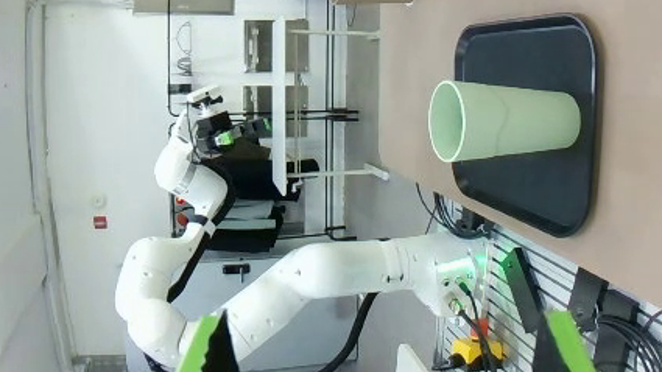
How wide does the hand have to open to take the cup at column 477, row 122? about 72 millimetres
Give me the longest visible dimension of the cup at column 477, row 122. about 176 millimetres
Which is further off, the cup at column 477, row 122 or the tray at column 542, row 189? the tray
